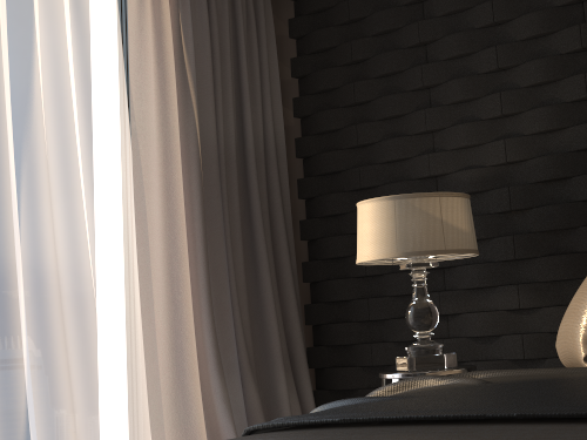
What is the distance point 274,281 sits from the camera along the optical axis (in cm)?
486

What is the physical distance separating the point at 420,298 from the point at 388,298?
0.78 meters

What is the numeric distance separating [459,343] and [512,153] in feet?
2.73

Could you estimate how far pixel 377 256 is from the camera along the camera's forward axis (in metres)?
3.73

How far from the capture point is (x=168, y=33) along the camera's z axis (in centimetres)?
450

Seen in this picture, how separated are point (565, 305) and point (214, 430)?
1.54m

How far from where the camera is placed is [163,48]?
449cm

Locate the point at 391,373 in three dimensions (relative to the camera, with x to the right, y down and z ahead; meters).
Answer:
(0.35, 0.55, 3.74)

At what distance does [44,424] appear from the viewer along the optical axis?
3901 millimetres

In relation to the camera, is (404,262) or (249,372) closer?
(404,262)

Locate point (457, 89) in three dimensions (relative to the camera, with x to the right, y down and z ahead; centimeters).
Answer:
(70, -56, 435)

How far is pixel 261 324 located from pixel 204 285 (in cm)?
44

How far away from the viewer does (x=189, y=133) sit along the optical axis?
14.8ft

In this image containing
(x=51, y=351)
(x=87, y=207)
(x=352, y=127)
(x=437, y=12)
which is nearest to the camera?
(x=51, y=351)

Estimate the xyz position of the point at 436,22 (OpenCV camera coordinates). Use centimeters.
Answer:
(62, -87, 446)

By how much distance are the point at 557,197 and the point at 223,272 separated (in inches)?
58.4

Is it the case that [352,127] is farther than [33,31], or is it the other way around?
[352,127]

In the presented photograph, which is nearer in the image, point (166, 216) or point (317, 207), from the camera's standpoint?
point (166, 216)

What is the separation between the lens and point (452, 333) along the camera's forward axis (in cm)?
439

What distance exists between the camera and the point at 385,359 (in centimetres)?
461

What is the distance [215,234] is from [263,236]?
27cm

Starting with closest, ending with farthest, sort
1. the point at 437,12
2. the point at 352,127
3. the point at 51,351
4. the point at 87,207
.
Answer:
1. the point at 51,351
2. the point at 87,207
3. the point at 437,12
4. the point at 352,127

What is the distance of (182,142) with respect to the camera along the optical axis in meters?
4.52
